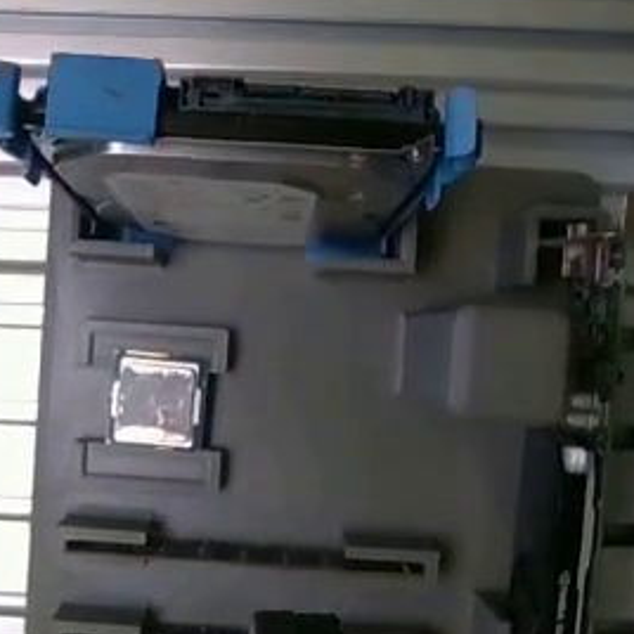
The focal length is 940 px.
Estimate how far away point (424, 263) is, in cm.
36.8
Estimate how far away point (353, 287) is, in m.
0.368
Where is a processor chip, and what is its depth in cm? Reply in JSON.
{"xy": [159, 391], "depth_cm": 35.8}
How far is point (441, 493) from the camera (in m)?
0.368
